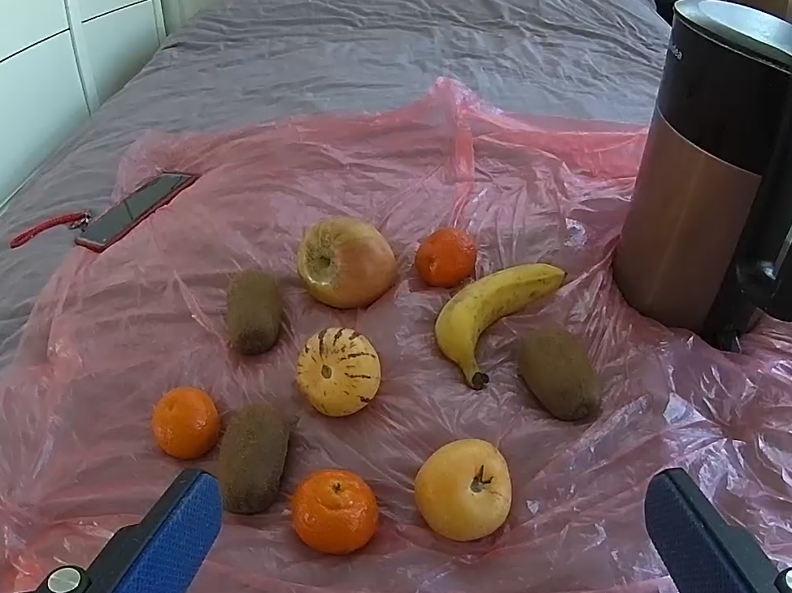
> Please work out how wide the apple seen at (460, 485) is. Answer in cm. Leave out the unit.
5.0
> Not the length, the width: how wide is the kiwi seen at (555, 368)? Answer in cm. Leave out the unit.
4.2
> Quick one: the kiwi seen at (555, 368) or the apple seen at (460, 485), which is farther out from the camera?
kiwi
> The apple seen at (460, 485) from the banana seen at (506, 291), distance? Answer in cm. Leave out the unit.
16.1
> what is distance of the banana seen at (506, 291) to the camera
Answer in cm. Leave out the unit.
35.5
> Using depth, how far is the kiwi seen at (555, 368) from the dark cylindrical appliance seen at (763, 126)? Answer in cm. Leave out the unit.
19.9
